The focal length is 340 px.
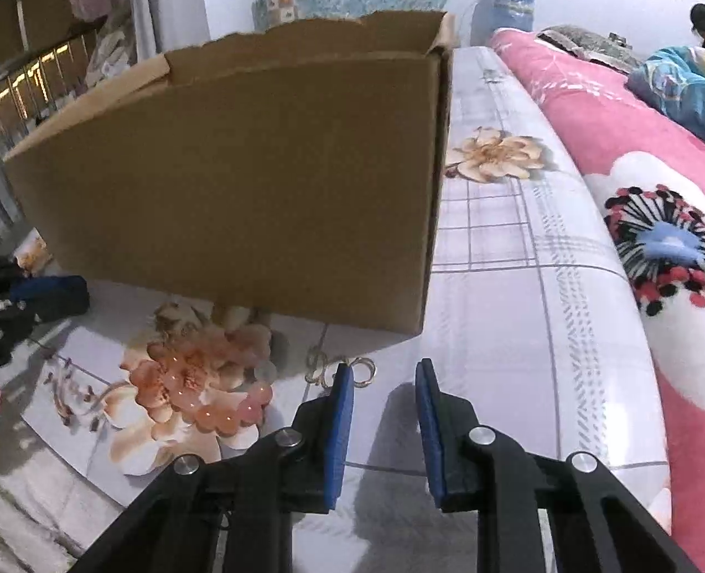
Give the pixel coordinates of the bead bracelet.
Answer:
(208, 400)

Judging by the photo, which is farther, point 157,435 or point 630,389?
point 157,435

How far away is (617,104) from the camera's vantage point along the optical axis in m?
0.280

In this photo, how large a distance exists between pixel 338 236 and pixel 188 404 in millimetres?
103

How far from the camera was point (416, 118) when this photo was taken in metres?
0.073

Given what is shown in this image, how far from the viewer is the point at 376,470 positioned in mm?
112

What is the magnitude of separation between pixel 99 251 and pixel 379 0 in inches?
85.62

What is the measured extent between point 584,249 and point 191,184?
188 millimetres

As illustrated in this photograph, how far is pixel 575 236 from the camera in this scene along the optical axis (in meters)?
0.159

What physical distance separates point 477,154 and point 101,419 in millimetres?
306

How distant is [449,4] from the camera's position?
1.431 meters

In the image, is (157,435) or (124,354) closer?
(157,435)

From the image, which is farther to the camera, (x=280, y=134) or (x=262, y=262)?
(x=262, y=262)

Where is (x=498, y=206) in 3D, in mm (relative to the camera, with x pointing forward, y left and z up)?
(191, -89, 49)

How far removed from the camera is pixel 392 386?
0.439 ft

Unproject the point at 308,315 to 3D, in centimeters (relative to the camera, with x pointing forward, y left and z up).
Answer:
(15.9, 2.1, -1.3)

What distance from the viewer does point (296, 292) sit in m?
0.145

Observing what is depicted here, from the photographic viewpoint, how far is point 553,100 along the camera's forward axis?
311 millimetres
